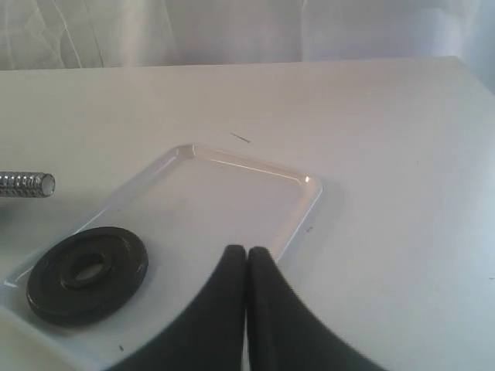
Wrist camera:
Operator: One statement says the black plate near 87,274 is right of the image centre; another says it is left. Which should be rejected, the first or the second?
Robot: The first.
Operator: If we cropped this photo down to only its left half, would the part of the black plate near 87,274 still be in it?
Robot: Yes.
